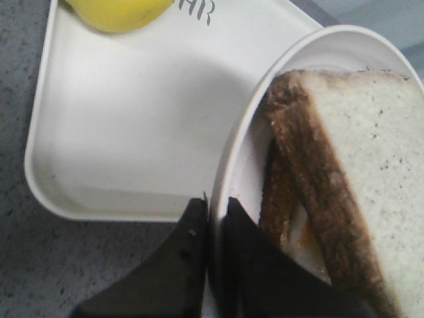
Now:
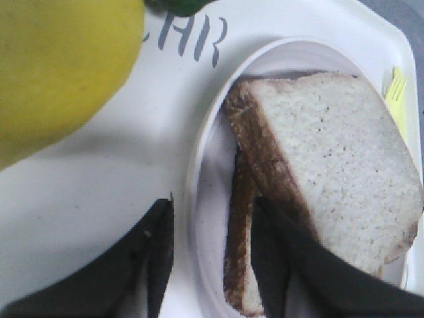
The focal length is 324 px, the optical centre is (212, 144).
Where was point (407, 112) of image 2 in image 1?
hidden
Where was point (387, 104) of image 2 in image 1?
hidden
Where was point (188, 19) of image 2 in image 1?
out of view
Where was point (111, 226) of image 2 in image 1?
[151, 93]
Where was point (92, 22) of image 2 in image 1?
out of view
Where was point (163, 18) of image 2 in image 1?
out of view
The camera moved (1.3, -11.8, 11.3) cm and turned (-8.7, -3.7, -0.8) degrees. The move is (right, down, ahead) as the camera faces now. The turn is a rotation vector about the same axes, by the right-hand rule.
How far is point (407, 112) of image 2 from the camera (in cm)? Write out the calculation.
In image 1: hidden, so can't triangulate
Depth ≈ 32.6 cm
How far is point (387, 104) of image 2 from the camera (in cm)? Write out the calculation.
In image 1: hidden, so can't triangulate
Depth ≈ 30.5 cm
